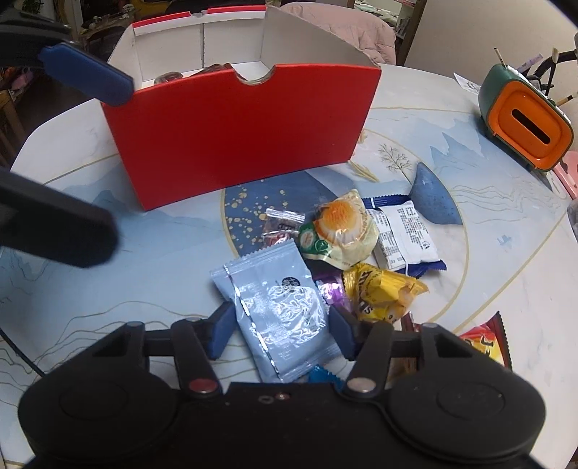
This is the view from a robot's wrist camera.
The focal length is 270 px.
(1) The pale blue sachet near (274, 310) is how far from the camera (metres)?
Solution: 0.146 metres
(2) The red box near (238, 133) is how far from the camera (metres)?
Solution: 0.183 metres
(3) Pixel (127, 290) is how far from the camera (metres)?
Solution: 0.172 metres
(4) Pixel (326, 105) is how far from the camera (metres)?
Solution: 0.189 metres
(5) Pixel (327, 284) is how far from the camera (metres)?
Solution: 0.182 metres
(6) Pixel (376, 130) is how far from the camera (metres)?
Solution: 0.304 metres
